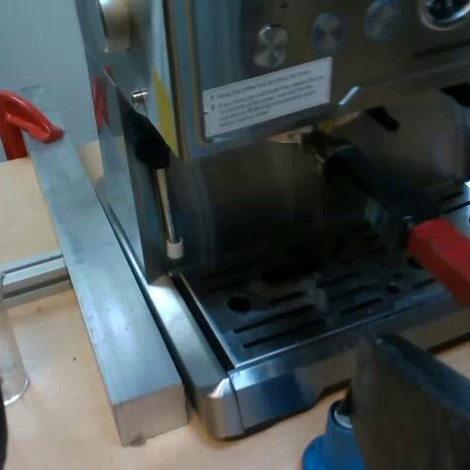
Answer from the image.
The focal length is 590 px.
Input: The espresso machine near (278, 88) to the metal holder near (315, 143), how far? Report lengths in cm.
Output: Approximately 6 cm
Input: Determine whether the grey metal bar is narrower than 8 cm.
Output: Yes
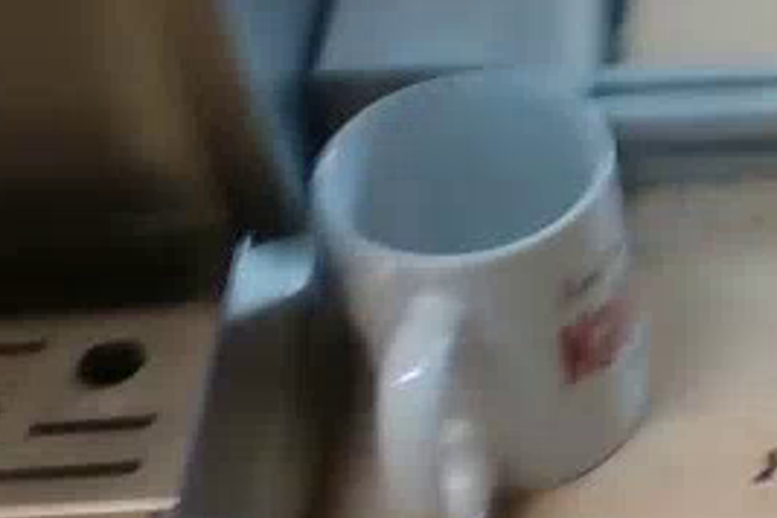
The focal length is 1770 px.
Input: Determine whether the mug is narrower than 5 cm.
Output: No
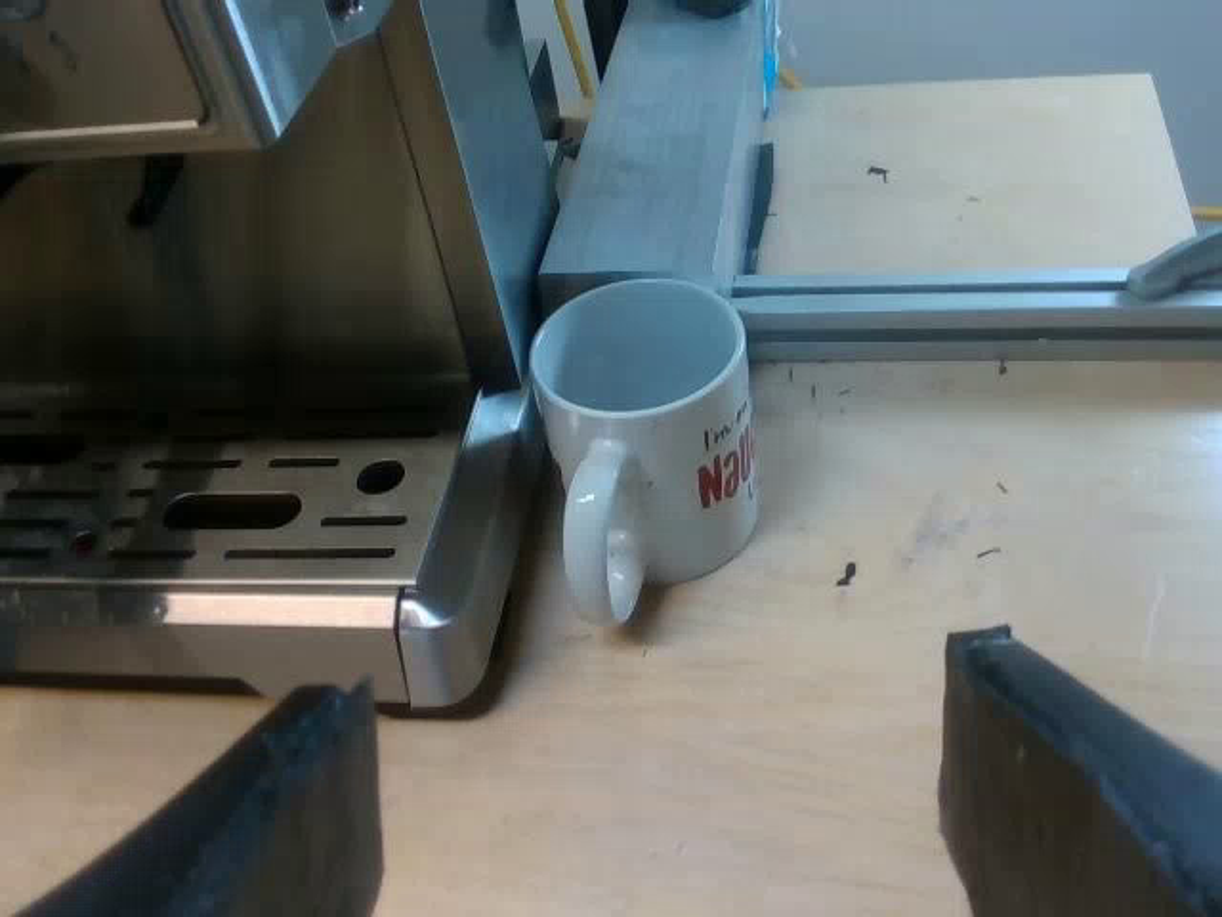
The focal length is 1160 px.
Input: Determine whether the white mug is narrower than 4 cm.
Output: No
